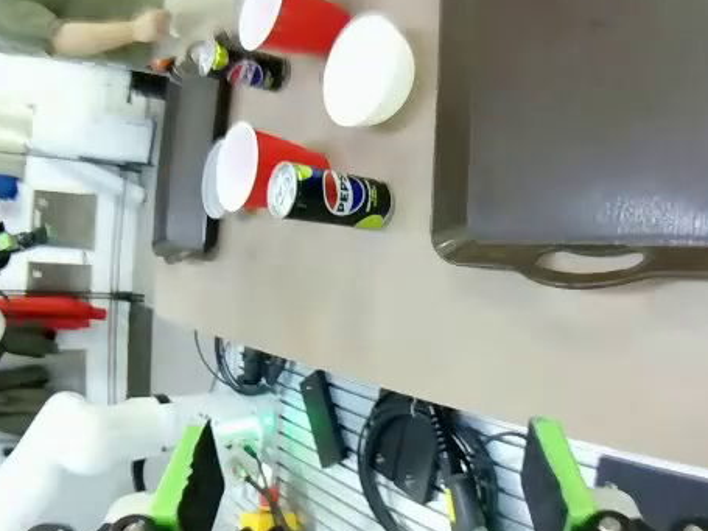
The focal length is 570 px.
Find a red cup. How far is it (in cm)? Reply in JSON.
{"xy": [251, 151], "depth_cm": 58.2}
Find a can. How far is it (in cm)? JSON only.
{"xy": [302, 193], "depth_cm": 49.1}
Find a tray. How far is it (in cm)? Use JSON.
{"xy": [607, 123], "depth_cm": 37.1}
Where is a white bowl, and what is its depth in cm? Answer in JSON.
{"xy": [368, 81], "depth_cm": 51.9}
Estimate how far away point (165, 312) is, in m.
1.084
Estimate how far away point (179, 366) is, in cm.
327.8
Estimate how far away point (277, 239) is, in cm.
73.5
